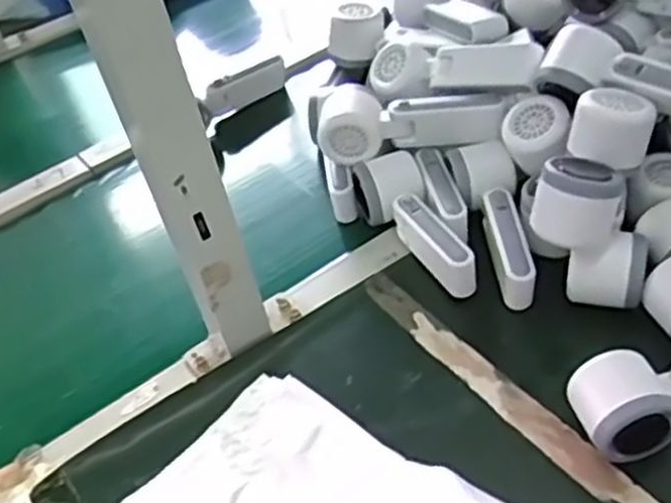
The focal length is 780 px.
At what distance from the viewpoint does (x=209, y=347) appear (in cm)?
63.2

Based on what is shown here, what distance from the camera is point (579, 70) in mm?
637

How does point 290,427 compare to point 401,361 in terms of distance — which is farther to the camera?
point 401,361

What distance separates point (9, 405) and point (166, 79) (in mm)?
329

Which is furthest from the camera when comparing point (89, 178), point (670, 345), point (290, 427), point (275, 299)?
point (89, 178)

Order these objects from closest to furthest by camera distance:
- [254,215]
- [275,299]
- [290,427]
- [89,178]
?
[290,427], [275,299], [254,215], [89,178]

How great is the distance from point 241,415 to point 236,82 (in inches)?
18.39

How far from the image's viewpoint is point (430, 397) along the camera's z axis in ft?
1.90

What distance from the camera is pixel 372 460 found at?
489 mm

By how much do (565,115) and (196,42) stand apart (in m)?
1.41

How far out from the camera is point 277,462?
0.49m

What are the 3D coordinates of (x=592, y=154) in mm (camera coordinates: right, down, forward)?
(199, -75, 605)

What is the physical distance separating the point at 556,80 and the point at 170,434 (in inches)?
16.27

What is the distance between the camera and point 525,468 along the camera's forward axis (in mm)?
532

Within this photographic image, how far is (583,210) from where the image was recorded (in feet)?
1.84

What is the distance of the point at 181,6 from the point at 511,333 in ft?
2.85

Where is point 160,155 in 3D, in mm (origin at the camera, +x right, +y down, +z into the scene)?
(-109, -59, 490)

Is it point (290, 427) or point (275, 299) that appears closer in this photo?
point (290, 427)

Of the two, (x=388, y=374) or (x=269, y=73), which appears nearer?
(x=388, y=374)

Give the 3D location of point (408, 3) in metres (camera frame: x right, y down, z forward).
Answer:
(0.078, -0.268, 0.851)

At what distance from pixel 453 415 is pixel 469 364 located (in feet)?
0.15

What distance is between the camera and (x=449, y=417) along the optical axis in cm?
56.4

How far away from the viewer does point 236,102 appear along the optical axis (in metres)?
0.88
